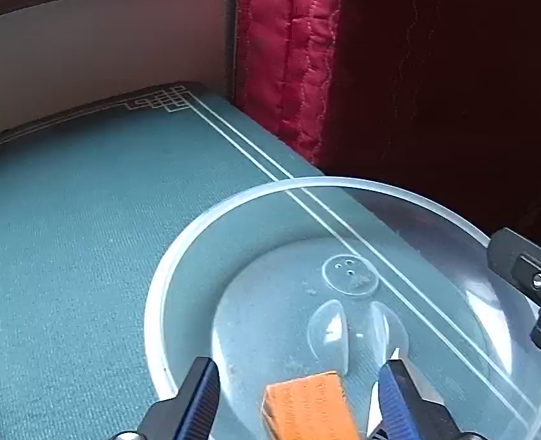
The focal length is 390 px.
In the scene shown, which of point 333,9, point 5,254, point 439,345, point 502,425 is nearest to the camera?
point 502,425

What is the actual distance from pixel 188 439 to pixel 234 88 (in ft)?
1.438

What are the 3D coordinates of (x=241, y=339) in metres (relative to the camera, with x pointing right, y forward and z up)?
(-0.017, 0.214, -0.067)

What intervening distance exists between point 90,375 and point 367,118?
311 millimetres

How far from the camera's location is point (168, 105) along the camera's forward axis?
1.481 feet

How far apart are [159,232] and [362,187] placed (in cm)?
15.0

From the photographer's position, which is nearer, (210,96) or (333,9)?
(333,9)

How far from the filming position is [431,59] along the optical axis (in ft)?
1.129

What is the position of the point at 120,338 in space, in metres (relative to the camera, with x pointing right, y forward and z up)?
(-0.088, 0.208, -0.066)

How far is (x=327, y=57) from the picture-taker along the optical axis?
0.317 meters

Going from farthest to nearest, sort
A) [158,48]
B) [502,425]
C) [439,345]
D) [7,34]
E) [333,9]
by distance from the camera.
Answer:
1. [158,48]
2. [7,34]
3. [333,9]
4. [439,345]
5. [502,425]

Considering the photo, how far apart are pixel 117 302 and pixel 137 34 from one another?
37.1 cm

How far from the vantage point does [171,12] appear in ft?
1.478

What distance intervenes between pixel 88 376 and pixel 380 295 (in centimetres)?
18.5

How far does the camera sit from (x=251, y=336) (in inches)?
8.49

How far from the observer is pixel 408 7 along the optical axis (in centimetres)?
30.2

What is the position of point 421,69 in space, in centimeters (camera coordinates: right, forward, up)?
(14.5, 34.6, 15.2)

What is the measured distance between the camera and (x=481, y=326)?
0.718 ft

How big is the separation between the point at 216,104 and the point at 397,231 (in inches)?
11.30

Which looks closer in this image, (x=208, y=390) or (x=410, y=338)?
(x=208, y=390)

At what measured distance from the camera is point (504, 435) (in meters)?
0.157

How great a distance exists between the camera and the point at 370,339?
0.705 feet

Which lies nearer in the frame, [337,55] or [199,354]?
[199,354]
